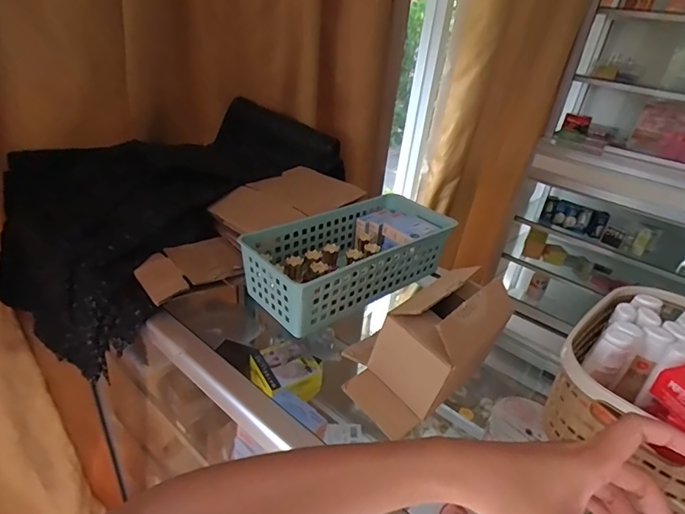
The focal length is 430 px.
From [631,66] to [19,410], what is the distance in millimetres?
2005

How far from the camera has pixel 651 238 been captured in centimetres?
153.1

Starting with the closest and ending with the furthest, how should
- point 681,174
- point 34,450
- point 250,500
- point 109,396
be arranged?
1. point 250,500
2. point 34,450
3. point 109,396
4. point 681,174

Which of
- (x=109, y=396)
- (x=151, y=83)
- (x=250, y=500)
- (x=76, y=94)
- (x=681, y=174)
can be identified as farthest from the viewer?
(x=681, y=174)

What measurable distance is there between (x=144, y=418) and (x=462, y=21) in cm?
119.1

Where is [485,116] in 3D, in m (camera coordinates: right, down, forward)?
(0.420, -0.413, 1.259)

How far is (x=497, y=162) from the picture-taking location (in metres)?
1.50

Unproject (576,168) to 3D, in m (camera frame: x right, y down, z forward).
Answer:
(0.921, -0.349, 1.689)

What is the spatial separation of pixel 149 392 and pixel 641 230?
65.29 inches

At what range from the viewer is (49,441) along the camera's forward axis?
0.78 meters

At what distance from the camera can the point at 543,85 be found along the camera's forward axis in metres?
1.45

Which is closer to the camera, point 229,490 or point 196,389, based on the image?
point 229,490

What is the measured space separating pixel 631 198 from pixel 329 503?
169.3 cm

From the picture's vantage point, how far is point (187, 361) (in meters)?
0.49

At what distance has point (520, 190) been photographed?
174.5cm

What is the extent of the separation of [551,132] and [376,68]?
46.39 inches

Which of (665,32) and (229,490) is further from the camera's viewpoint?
(665,32)

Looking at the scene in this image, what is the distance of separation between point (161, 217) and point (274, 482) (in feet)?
1.45

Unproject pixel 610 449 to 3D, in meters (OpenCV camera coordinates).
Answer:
(0.160, 0.115, 0.255)

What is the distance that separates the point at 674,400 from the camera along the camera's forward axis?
0.37 meters

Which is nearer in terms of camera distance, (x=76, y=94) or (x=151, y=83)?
(x=76, y=94)

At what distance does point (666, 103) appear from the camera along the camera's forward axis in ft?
5.46

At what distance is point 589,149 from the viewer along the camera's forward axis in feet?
5.37
